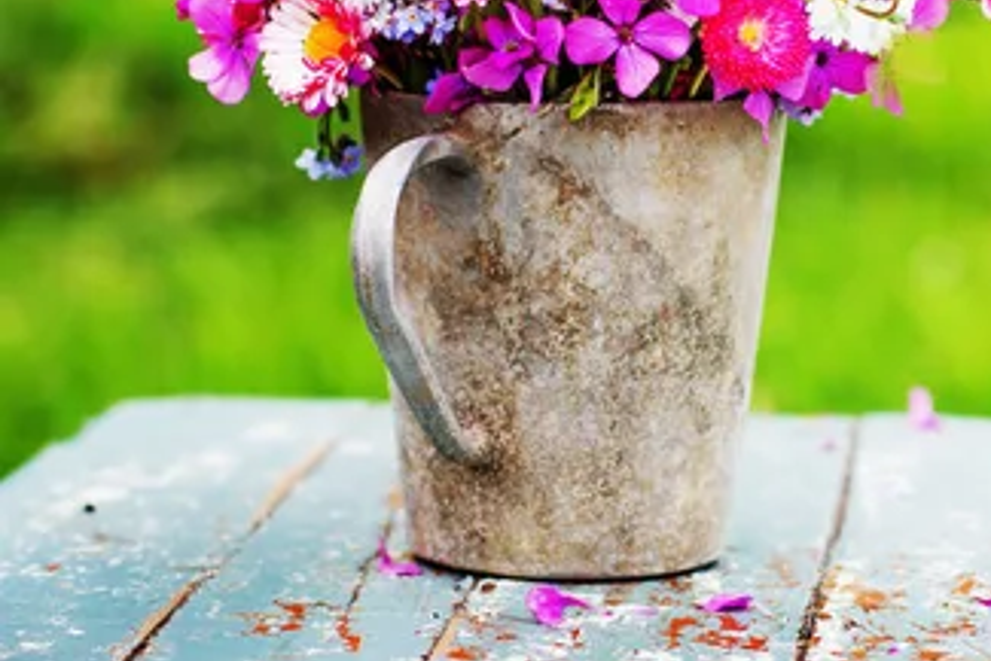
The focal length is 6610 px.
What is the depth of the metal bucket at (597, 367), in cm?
155.1
